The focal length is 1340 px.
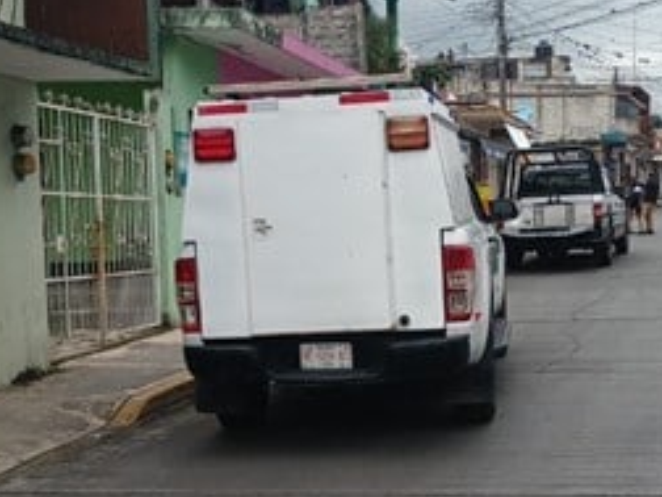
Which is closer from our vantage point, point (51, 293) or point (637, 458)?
point (637, 458)

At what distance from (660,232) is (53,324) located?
89.7 feet

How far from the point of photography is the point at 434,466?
26.7 feet

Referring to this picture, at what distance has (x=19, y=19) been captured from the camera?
11698 mm

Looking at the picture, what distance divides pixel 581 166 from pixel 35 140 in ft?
48.4

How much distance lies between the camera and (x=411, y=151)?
8.65 m

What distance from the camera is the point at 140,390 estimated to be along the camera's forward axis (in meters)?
10.9

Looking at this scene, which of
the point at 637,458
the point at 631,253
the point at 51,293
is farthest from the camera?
the point at 631,253

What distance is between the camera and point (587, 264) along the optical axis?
83.9 feet

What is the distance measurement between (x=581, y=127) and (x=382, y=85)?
65816 mm

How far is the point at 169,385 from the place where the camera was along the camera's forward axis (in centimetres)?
1115

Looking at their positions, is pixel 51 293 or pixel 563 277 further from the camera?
pixel 563 277

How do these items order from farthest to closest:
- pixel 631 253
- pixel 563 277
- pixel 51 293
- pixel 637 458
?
pixel 631 253 → pixel 563 277 → pixel 51 293 → pixel 637 458

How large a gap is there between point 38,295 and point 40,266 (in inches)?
10.6

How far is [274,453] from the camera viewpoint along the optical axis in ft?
29.0

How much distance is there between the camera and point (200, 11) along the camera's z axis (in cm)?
1529

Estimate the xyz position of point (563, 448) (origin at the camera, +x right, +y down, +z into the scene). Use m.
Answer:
(1.49, 1.27, 8.46)

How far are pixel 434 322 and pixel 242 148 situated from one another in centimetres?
169

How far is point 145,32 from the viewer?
1138 cm

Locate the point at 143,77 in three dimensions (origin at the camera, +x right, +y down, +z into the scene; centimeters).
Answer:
(-159, -145, 1157)

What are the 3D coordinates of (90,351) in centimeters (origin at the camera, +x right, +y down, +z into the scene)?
(-239, 102, 1342)

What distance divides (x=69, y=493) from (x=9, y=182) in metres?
4.41

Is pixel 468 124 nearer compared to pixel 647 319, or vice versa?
pixel 647 319
